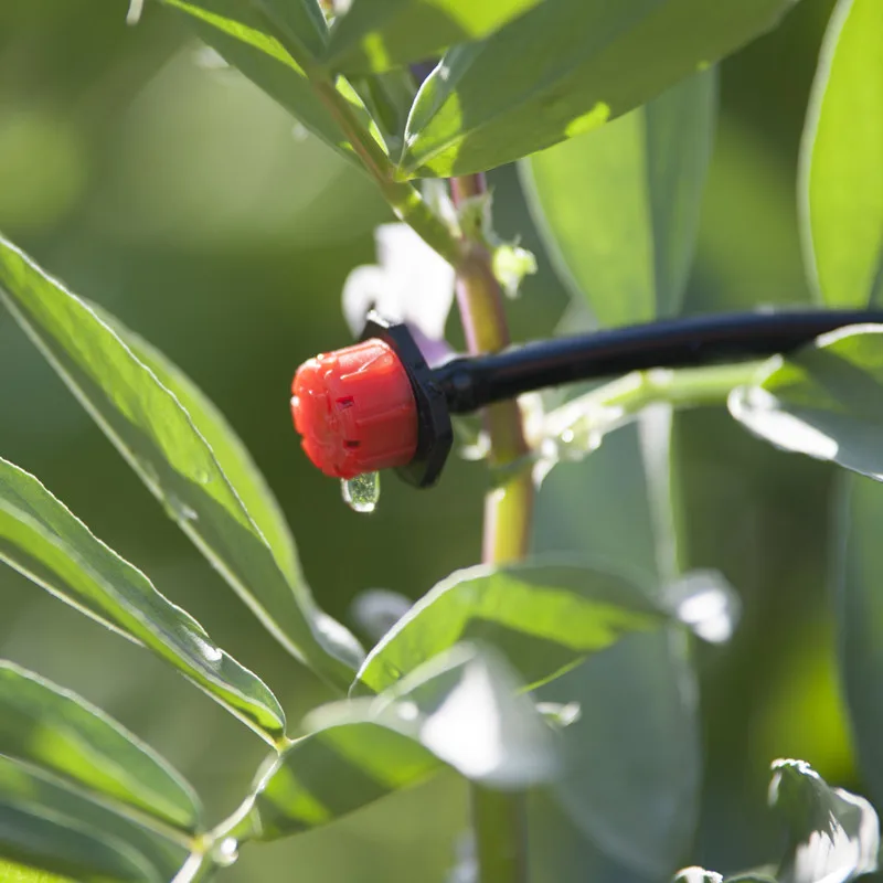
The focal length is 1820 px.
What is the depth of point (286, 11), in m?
0.207
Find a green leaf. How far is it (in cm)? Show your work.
Pixel: (516, 619)
Opposite edges: (370, 652), (648, 599)
Size in the image = √((648 - 370)² + (652 - 599)²) = 283 px
True size ≈ 3.4 cm
Distance = focal length × true size / size in the image = 1820 × 3.4 / 283 = 21.9 cm
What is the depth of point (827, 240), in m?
0.269
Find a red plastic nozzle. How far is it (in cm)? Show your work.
Pixel: (355, 410)
Opposite edges: (342, 349), (370, 471)
Size in the image = √((370 - 342)² + (471 - 349)²) = 125 px
True size ≈ 1.6 cm
Distance = focal length × true size / size in the image = 1820 × 1.6 / 125 = 23.3 cm
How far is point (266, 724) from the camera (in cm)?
22.0
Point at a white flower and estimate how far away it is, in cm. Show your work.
Pixel: (402, 284)
Opposite edges: (347, 278), (453, 289)
Size in the image = √((453 - 347)² + (289 - 278)²) = 107 px
True size ≈ 1.7 cm
Distance = focal length × true size / size in the image = 1820 × 1.7 / 107 = 28.9 cm
